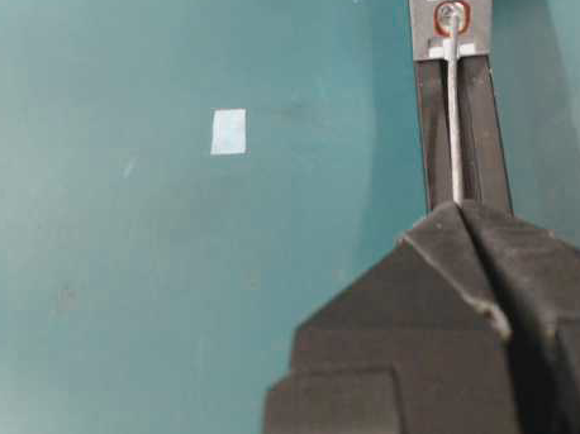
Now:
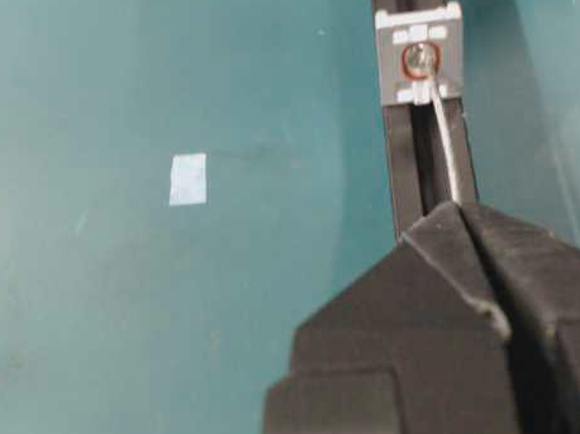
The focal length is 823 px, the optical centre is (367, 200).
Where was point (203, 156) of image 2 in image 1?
[242, 111]
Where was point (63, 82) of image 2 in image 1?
[111, 41]
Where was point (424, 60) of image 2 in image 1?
[455, 17]
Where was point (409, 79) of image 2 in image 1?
[440, 35]
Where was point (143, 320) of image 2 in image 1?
[186, 259]
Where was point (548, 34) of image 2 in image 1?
[572, 3]
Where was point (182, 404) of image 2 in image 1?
[222, 334]
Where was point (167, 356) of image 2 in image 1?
[208, 291]
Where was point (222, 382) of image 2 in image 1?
[259, 316]
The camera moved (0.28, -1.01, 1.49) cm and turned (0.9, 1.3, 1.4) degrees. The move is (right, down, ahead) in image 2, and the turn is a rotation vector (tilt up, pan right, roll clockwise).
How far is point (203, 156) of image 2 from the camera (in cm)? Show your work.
In image 1: (242, 111)
Lens distortion: small
Corrected for the turn = (242, 111) rotated by (-0.9, -1.3, -1.4) degrees = (221, 127)
Shift in y = 127 - 156 = -29 px
Pixels from centre = 127 - 200 = -73 px
Depth = (focal length × move down - pixels from centre × move ahead) / shift = (823 × (-1.01) - (-73) × 1.49) / (-29) = (-831.23 - (-108.77)) / (-29) = -722.46 / (-29) = 24.9 cm
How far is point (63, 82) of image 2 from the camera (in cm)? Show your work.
In image 1: (111, 41)
Lens distortion: small
Corrected for the turn = (111, 41) rotated by (-0.9, -1.3, -1.4) degrees = (87, 60)
Shift in x = 87 - 63 = 24 px
Pixels from centre = 87 - 367 = -280 px
Depth = (focal length × move right - pixels from centre × move ahead) / shift = (823 × 0.28 - (-280) × 1.49) / 24 = (230.44 - (-417.2)) / 24 = 647.64 / 24 = 27.0 cm
